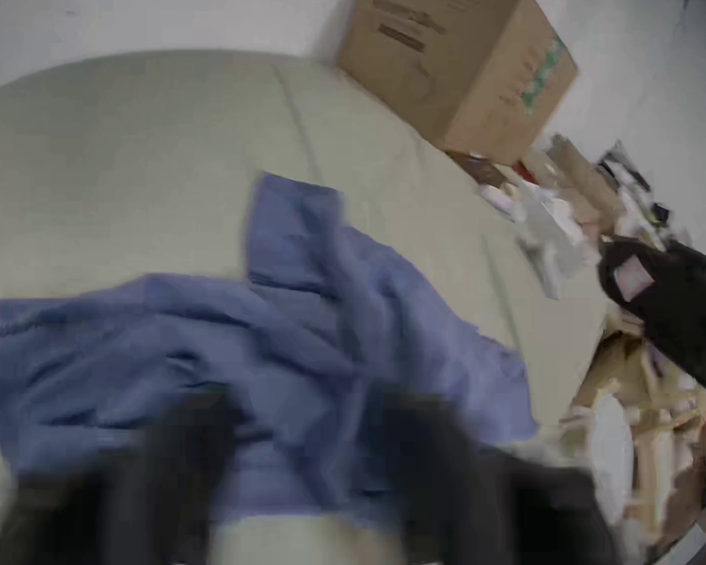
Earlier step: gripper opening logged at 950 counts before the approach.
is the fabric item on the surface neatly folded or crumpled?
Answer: crumpled
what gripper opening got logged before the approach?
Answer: 950 counts
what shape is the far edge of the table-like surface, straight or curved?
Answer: curved, rounded
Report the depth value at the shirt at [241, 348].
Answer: 0.204 m.
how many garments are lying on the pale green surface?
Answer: There is one garment on it.
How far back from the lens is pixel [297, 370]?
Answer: 0.208 m.
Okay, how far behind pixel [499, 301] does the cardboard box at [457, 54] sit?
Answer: 0.124 m.
